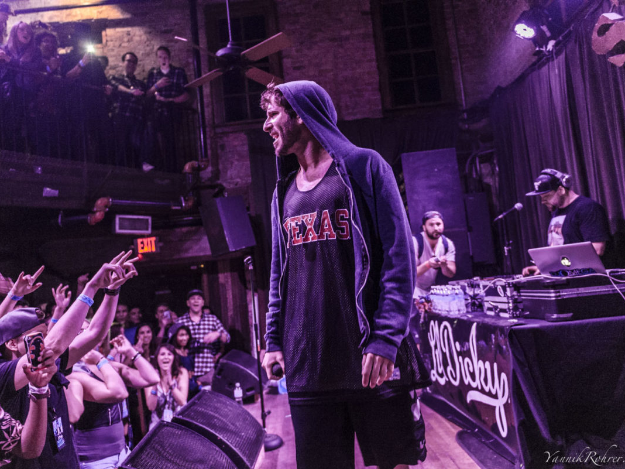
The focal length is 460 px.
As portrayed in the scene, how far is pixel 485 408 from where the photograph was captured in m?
3.13

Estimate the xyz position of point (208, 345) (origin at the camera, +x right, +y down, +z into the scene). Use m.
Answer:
(-1.60, 1.69, 6.93)

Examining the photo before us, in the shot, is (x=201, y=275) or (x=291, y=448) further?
(x=201, y=275)

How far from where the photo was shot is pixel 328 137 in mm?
1553

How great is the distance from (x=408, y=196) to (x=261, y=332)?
133 inches

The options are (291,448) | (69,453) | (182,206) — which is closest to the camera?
(69,453)

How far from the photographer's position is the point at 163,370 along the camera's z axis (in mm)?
4806

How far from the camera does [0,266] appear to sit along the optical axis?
717cm

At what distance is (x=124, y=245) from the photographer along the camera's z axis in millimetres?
8067

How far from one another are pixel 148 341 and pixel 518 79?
6324 mm

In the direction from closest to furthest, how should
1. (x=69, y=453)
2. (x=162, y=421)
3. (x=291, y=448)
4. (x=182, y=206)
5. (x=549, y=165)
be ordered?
(x=69, y=453)
(x=162, y=421)
(x=291, y=448)
(x=549, y=165)
(x=182, y=206)

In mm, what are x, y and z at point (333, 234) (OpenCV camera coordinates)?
(67, 0, 1479)

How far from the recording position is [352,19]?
865 cm

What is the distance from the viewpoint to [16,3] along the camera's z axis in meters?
8.70

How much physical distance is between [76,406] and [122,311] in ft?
15.7

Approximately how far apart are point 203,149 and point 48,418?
21.9ft

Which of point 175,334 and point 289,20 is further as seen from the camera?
point 289,20

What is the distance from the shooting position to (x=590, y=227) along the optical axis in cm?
400

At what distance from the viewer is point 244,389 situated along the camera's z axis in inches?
236

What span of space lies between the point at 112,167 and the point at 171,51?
10.3 feet

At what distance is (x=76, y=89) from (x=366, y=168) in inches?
263

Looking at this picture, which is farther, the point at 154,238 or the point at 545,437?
the point at 154,238

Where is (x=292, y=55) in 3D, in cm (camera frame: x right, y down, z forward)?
(-38, -337, 859)
